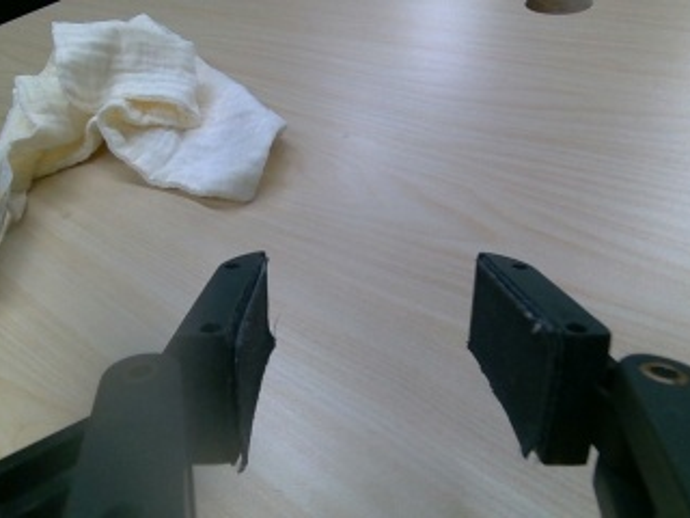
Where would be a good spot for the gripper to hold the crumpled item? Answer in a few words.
By a raised fold
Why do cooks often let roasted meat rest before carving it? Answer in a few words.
So it keeps more juice
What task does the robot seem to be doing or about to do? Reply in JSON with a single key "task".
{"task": "handling a cloth on a table"}
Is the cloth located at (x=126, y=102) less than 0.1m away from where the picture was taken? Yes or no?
no
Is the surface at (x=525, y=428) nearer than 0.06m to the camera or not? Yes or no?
no
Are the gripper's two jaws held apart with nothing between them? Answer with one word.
Yes
